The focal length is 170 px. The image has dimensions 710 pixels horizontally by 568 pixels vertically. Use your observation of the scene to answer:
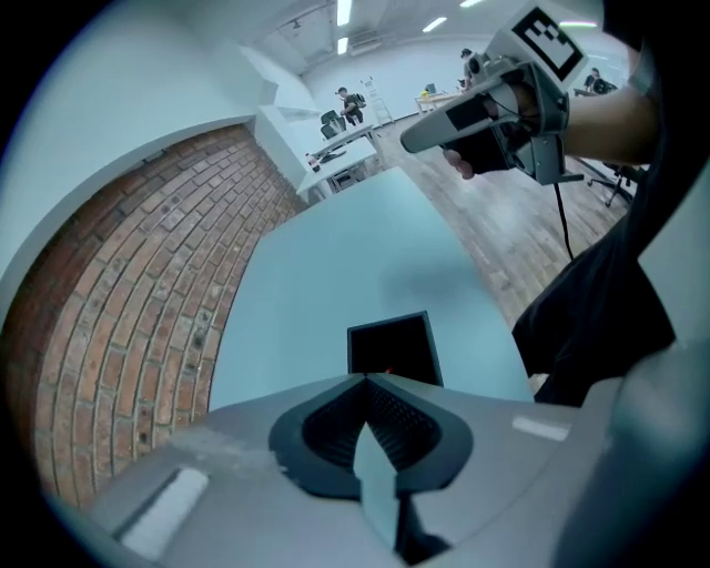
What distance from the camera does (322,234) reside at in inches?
21.00

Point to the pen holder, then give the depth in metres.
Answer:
(391, 345), 0.170 metres

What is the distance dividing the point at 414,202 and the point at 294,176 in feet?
4.198

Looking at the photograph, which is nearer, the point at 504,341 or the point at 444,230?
the point at 504,341

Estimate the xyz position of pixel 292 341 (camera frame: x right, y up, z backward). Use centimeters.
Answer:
(-14.6, -12.1, -35.7)

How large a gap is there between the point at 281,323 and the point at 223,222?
0.618m

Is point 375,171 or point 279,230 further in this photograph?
point 375,171

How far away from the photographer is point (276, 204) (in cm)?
103.9

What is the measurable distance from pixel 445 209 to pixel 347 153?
0.954 meters

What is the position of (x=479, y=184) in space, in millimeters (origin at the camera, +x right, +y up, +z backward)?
(1235, 1040, -1312)

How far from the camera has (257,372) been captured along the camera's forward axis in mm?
352

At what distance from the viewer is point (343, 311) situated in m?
0.339

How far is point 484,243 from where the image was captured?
1.029 metres

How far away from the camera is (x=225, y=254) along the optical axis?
610 mm

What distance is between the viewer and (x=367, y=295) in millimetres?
333

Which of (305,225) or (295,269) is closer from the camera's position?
(295,269)

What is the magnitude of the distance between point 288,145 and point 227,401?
5.254 ft

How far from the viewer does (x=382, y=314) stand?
0.298m
